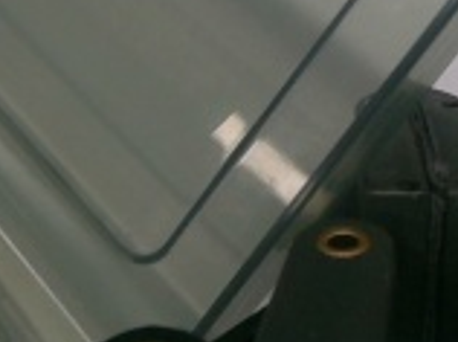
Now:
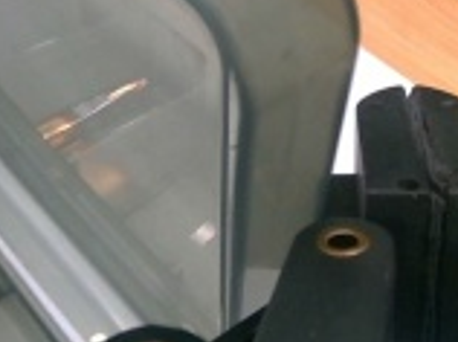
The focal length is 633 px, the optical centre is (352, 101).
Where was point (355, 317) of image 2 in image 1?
on the gripper
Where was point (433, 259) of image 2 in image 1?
on the gripper
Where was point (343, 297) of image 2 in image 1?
on the gripper
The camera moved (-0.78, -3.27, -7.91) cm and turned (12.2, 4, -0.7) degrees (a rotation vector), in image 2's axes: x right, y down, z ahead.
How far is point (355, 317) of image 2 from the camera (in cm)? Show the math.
Match in image 1: it moves with the camera, so can't triangulate
Depth ≈ 5.9 cm
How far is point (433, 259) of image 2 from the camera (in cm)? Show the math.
Match in image 1: it moves with the camera, so can't triangulate
Depth ≈ 7.9 cm
